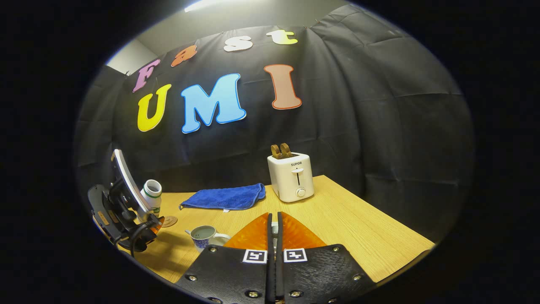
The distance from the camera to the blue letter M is 60.3 cm.
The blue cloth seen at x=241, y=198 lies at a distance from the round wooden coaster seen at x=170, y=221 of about 29.9 cm.
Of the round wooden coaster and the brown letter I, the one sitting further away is the brown letter I.
